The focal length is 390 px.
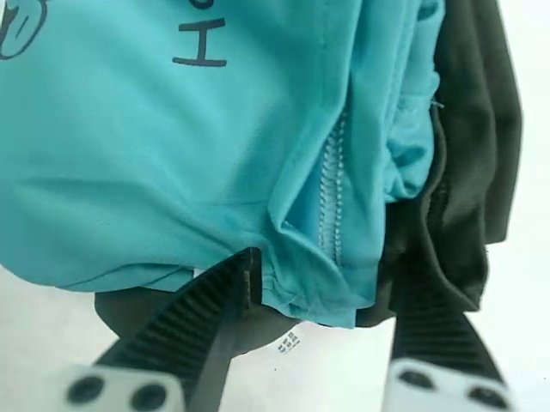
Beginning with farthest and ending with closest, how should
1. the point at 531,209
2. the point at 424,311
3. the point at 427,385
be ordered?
1. the point at 531,209
2. the point at 424,311
3. the point at 427,385

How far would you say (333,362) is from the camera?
224 millimetres

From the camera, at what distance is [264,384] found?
22.9 cm

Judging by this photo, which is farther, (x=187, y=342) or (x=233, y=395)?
(x=233, y=395)

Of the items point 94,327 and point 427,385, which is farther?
point 94,327

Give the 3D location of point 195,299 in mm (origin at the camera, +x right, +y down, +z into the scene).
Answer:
(-23, 25, 103)

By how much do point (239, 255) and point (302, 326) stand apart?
0.365 ft

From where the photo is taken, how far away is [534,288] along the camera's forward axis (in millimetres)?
212

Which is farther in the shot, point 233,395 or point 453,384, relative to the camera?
point 233,395

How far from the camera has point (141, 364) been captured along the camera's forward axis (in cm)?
8.1

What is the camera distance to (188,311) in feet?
0.325

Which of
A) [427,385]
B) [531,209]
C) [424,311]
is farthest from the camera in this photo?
[531,209]

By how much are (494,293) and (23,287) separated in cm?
26.3

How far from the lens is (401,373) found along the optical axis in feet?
0.251

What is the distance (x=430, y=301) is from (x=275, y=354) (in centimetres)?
14.2

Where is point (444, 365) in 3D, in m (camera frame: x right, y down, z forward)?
(0.034, 0.033, 0.081)

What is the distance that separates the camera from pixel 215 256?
134mm

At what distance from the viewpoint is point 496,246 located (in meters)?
0.207

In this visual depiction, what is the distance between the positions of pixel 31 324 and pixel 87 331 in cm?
3.4

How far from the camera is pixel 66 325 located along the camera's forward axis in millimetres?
225

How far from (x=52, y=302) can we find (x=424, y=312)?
0.691 ft

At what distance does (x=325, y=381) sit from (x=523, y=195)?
0.149 m

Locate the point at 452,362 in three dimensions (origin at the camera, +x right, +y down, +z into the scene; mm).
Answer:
(36, 33, 82)
